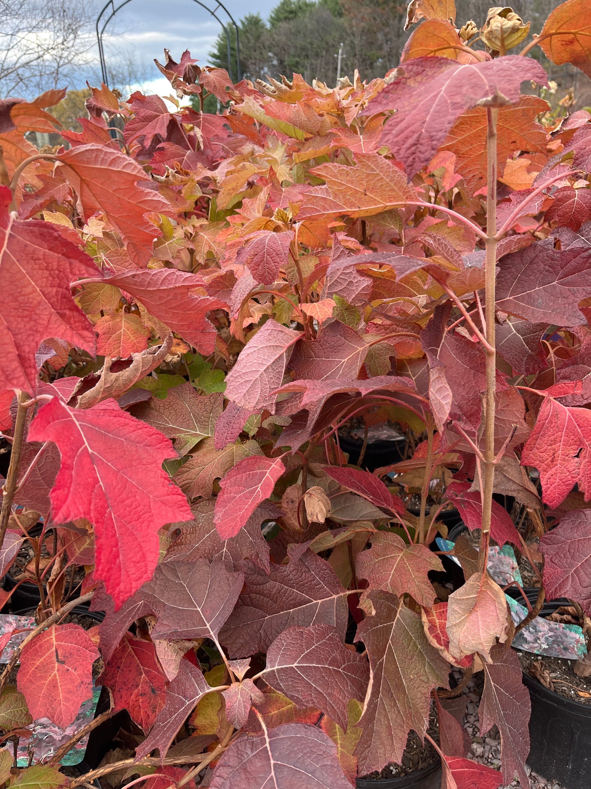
**Question:** From the camera's point of view, is the surface at column 131, row 678 or the curled dry leaf located at column 477, row 617 farther away? Use a full sentence.
**Answer:** Of the pair the curled dry leaf located at column 477, row 617 and the surface at column 131, row 678, the one farther out is the surface at column 131, row 678.

**Question:** How much distance separates the camera from the surface at column 117, row 168? Use a full sentence.
**Answer:** From the look of it, the surface at column 117, row 168 is 73.6 cm from the camera.

**Question:** Distance from camera to the red oakleaf hydrangea leaf located at column 112, row 487: does it exceed 100 cm? (yes/no)
**Answer:** no

**Question:** How far is the surface at column 507, row 299 from me, looking through this camera? Use a full sentence.
**Answer:** The image puts the surface at column 507, row 299 at a depth of 82.5 cm.

**Question:** Give the 3D distance separating the red oakleaf hydrangea leaf located at column 112, row 487 and the curled dry leaf located at column 477, row 617. Use a full sentence.
**Answer:** distance from the red oakleaf hydrangea leaf located at column 112, row 487 to the curled dry leaf located at column 477, row 617 is roughly 38.3 cm

**Question:** how far is the surface at column 507, row 299 from the surface at column 131, row 678 in real life
Use a full sentence.
**Answer:** distance from the surface at column 131, row 678 to the surface at column 507, row 299 is roughly 69.9 cm

